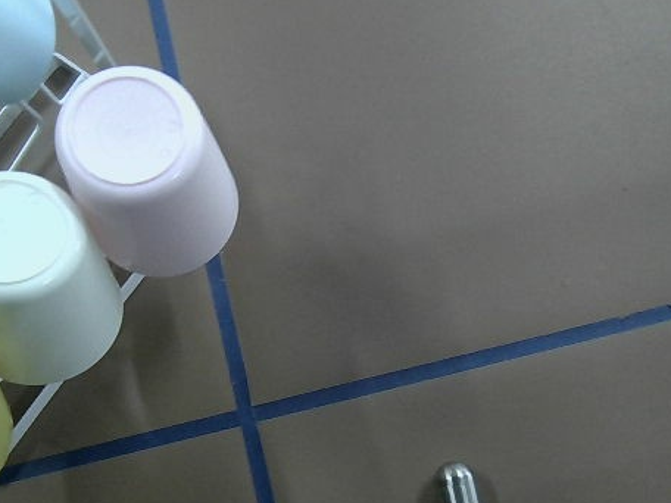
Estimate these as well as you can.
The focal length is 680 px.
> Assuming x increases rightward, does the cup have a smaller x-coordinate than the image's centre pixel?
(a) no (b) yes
b
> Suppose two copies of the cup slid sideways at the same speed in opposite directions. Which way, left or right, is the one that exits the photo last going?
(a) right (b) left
a
